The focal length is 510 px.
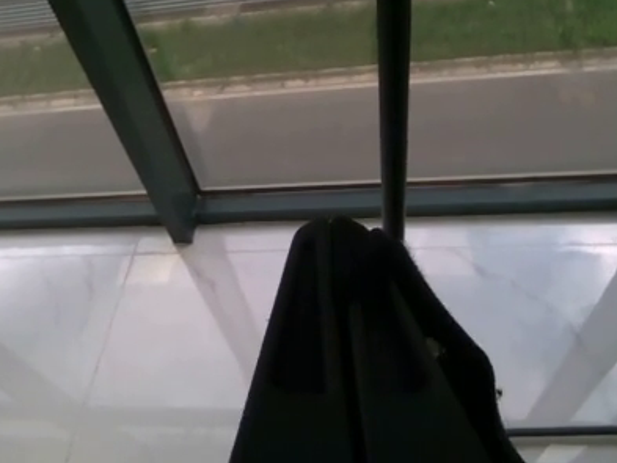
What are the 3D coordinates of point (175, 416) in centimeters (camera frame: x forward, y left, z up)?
(104.1, 27.5, -38.2)

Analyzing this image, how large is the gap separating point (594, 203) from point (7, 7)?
52.42 inches

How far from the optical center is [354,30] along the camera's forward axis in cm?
98.3

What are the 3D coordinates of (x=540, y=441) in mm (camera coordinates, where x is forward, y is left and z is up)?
(1016, -457, -414)

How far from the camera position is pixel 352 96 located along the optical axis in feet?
3.589

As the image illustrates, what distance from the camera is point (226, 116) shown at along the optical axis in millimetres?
1115

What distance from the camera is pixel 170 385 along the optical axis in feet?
3.535

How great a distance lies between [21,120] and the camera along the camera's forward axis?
1114 millimetres

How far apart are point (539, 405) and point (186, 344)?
75.0 cm

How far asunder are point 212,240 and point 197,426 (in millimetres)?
445

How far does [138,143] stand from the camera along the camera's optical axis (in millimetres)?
997

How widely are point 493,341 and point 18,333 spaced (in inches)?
42.28

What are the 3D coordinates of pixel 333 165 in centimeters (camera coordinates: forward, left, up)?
(124.1, -6.0, 15.8)

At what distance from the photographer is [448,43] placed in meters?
1.012

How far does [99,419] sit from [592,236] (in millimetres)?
1192

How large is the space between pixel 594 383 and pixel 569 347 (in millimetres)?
84

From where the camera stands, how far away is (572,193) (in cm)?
127.3

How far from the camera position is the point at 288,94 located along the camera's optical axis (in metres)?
1.084
